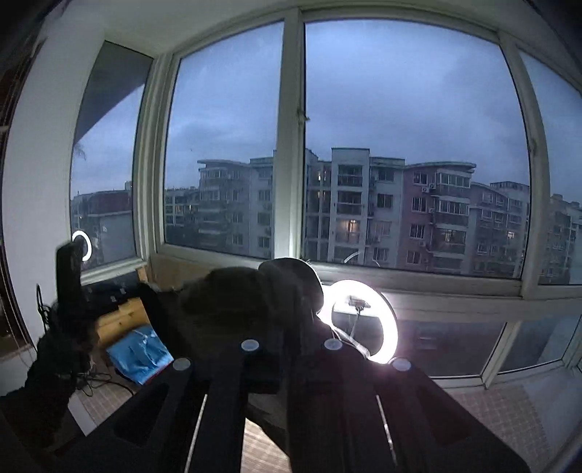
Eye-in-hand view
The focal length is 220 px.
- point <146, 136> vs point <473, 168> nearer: point <473, 168>
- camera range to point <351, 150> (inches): 24.3
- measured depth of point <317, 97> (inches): 23.9
